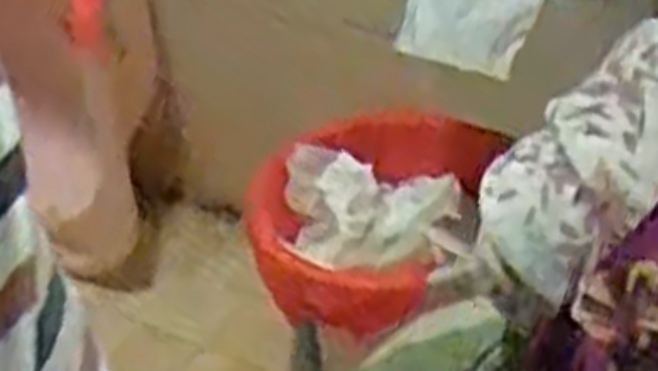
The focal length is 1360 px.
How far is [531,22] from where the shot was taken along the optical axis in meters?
1.334

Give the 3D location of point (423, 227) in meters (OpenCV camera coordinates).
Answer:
(0.107, 0.048, 1.547)

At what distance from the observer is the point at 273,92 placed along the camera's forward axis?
1.741 metres

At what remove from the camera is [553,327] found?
0.431 metres

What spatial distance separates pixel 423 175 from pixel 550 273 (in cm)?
118.9

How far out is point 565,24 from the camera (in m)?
1.311

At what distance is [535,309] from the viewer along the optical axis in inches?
17.07

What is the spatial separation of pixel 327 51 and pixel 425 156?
0.607 ft

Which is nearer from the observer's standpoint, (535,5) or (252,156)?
(535,5)

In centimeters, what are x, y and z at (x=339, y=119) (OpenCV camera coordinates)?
(1.2, -8.1, 168.1)

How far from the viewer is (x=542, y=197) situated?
42.2 centimetres

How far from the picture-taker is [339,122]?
168.3 centimetres

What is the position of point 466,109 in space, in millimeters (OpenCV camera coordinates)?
(153, -85, 1521)

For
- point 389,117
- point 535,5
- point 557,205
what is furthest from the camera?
point 389,117

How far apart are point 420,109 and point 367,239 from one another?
16.3 centimetres

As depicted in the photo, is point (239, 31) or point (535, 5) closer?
point (535, 5)

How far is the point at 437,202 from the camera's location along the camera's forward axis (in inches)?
61.71

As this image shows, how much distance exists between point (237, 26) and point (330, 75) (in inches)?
5.48

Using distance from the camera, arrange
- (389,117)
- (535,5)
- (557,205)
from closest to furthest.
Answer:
1. (557,205)
2. (535,5)
3. (389,117)

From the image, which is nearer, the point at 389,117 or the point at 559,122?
the point at 559,122

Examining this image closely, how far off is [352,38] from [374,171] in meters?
0.165

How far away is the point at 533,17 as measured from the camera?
132.9cm

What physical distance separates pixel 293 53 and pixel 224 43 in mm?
94
